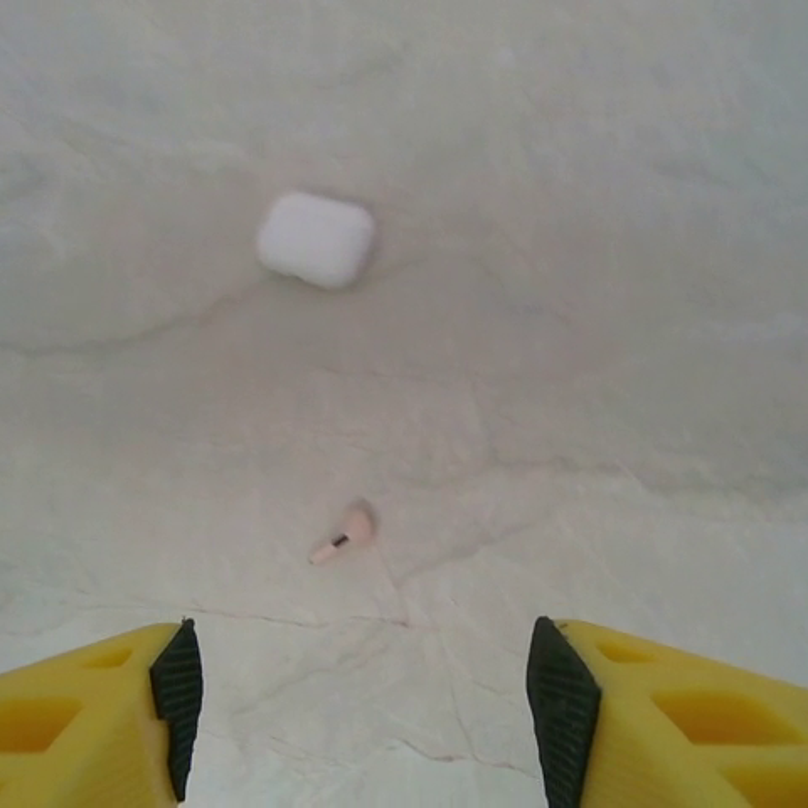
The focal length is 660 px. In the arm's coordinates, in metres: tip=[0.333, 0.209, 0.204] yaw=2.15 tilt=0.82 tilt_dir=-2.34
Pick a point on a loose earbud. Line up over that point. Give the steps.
Loose earbud: pixel (344, 537)
Spot straight below the gripper: (470, 643)
Offset right in the image ≈ -0.054 m
Offset up in the image ≈ 0.045 m
Image right, in the arm's axes = (cos(yaw), sin(yaw)) = (cos(2.15), sin(2.15)) = (-0.547, 0.837)
Image up, in the arm's axes = (-sin(yaw), cos(yaw)) = (-0.837, -0.547)
Move = offset right * image right + offset up * image up = -0.054 * (-0.547, 0.837) + 0.045 * (-0.837, -0.547) = (-0.008, -0.070) m
New position = tip + move = (0.333, 0.209) + (-0.008, -0.070) = (0.325, 0.139) m
Distance to move = sqrt((-0.008)^2 + (-0.070)^2) = 0.070 m
Lined up before moving (within 0.02 m)? 0.070 >= 0.02, so no
